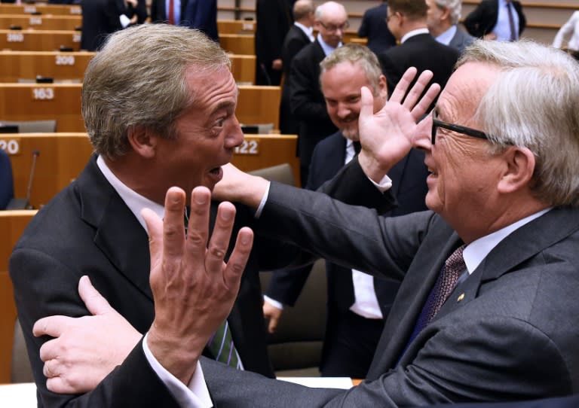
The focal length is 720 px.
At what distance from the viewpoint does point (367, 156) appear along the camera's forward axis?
1.93 metres

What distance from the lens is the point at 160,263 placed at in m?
1.10

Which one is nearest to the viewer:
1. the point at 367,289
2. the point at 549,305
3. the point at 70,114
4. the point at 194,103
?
the point at 549,305

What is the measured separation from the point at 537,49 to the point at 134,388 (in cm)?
99

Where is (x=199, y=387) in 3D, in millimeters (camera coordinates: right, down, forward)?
(-153, 311, 1216)

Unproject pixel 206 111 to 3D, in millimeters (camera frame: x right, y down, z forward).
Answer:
(-173, -193, 1501)

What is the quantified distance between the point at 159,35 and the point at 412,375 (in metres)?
0.83

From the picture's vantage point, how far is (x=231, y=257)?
110cm

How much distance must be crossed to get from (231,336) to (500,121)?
76 centimetres

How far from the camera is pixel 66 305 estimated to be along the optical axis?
1.33 m

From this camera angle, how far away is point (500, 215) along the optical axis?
140 centimetres

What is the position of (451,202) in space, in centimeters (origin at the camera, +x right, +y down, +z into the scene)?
(32, 0, 143)

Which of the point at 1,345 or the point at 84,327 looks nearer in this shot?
the point at 84,327

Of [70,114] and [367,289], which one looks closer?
[367,289]

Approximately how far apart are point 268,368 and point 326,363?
1086 mm

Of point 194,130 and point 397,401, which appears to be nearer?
point 397,401

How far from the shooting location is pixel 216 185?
1.76m

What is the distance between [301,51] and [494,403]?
4.62m

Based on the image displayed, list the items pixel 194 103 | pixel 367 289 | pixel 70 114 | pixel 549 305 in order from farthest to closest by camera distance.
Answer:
pixel 70 114 → pixel 367 289 → pixel 194 103 → pixel 549 305

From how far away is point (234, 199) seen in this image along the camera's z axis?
1794mm

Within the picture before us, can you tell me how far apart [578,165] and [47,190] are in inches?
157

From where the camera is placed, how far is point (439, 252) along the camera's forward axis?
64.2 inches

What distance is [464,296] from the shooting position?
1.36 meters
